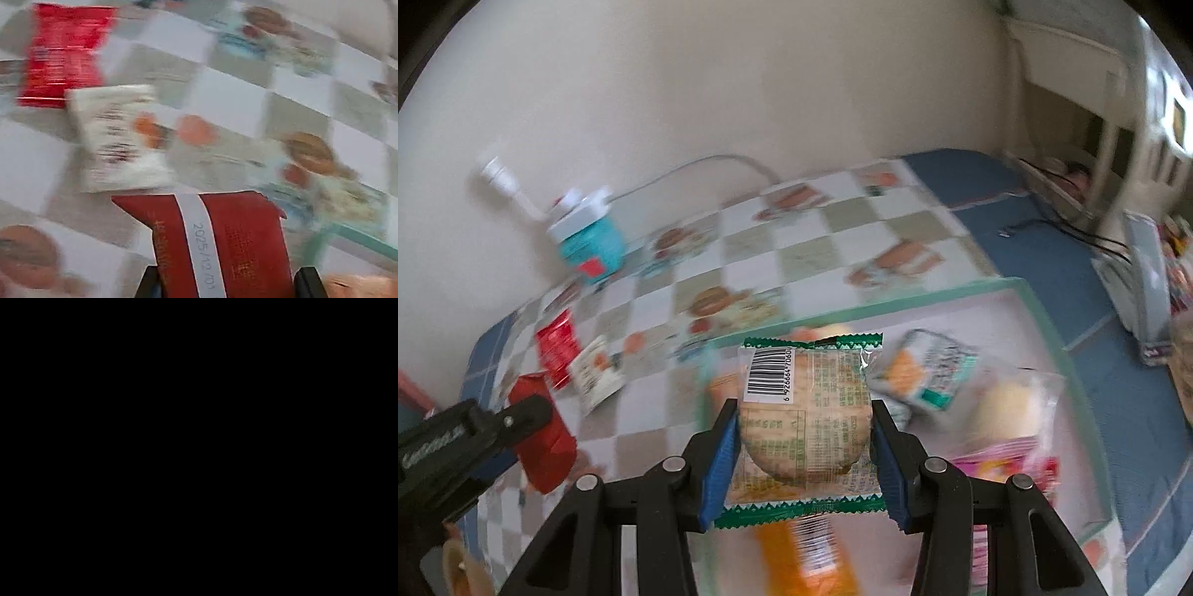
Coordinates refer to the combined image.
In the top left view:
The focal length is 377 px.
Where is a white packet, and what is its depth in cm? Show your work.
Pixel: (120, 140)
Edges: (81, 147), (153, 133)
Apparent span = √((153 - 81)² + (147 - 133)²) = 73 px
True span ≈ 5.2 cm
Distance = focal length · true span / apparent span = 377 · 5.2 / 73 = 26.9 cm
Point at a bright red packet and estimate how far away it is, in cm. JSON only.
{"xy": [65, 55], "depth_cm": 24.8}
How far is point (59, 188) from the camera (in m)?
0.244
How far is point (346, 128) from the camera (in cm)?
35.5
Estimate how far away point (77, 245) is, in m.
0.231
